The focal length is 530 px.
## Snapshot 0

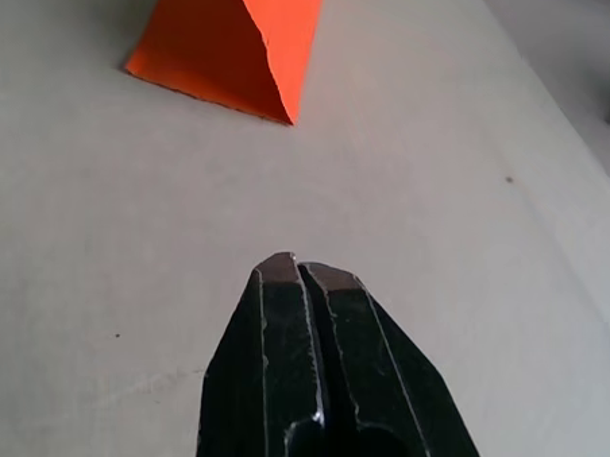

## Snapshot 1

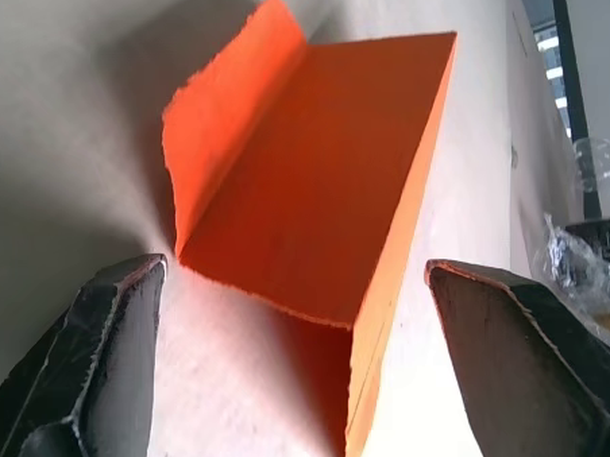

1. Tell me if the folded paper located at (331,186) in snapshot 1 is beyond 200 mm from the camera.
No.
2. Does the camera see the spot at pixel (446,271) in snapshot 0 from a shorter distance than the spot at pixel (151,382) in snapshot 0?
No.
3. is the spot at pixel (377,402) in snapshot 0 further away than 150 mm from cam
No.
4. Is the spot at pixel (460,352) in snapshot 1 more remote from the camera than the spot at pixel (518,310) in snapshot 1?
Yes.
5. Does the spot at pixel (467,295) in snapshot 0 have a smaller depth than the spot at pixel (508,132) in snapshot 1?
Yes.
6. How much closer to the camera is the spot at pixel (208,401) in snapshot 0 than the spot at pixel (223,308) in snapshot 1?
57 mm.
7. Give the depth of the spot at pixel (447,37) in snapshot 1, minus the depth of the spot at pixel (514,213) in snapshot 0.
-86 mm.
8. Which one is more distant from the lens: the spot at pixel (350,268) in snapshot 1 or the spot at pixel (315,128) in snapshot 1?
The spot at pixel (315,128) in snapshot 1.
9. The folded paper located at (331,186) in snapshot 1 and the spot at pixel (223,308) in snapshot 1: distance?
37 mm.
